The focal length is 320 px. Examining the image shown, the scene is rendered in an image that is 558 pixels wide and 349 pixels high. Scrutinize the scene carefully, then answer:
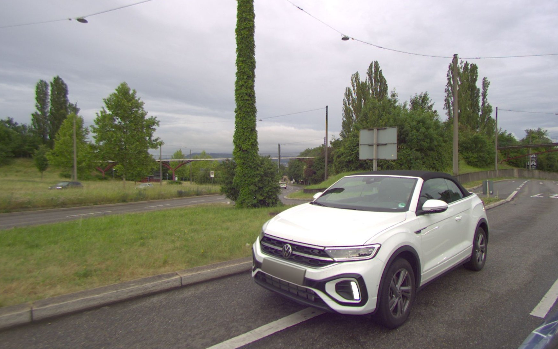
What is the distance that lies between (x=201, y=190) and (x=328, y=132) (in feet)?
61.1

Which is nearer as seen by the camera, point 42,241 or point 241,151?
point 42,241

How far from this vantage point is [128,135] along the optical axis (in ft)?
109

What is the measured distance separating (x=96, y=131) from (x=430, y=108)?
37158 mm

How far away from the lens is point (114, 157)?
1264 inches

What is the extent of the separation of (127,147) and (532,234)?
29550 millimetres

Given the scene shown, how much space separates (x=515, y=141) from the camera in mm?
75830

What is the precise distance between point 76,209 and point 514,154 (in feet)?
283

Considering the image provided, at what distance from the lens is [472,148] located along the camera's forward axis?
47374 millimetres

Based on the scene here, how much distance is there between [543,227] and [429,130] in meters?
27.3

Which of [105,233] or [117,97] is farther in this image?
[117,97]

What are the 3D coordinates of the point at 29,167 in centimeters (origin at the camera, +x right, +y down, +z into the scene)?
(-6013, -165, 7847)

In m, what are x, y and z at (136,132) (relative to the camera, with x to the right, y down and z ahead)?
(-14.35, -4.06, 32.55)

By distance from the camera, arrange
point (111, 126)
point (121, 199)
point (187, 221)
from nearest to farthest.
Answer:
1. point (187, 221)
2. point (121, 199)
3. point (111, 126)

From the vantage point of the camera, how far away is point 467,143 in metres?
47.3

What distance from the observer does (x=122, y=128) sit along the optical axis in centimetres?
3099

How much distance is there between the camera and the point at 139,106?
31507 millimetres

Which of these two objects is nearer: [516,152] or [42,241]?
[42,241]

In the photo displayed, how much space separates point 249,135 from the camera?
15.8 meters

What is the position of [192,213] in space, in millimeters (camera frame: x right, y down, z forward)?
(-3378, 1471, 12561)

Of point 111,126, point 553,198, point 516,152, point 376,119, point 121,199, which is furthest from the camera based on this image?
point 516,152

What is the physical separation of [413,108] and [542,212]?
88.2ft

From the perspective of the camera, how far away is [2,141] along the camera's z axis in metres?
81.3
